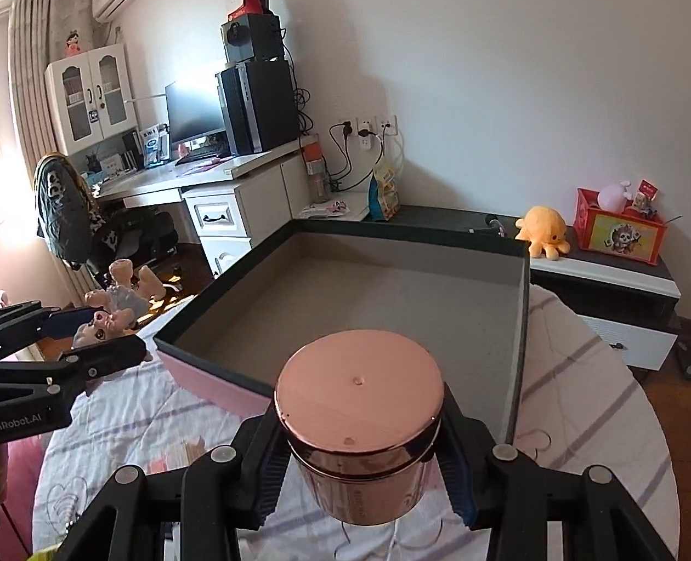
Query: Is the rose-gold jar near (362, 413) less than 4 inches away from where the picture was taken?
(A) No (B) Yes
Result: B
Query: what is distance of the spot at pixel (600, 90) to the camera
(A) 55.5 inches (B) 17.9 inches (C) 31.5 inches
Result: C
Query: How far is the spot at pixel (260, 46) from me, looking through this camera?
(A) 64.0 inches (B) 17.6 inches (C) 27.1 inches (D) 41.7 inches
Result: D
Query: Quick one: depth of the striped cloth near (587, 369)?
(A) 8.7 inches (B) 15.0 inches
Result: A
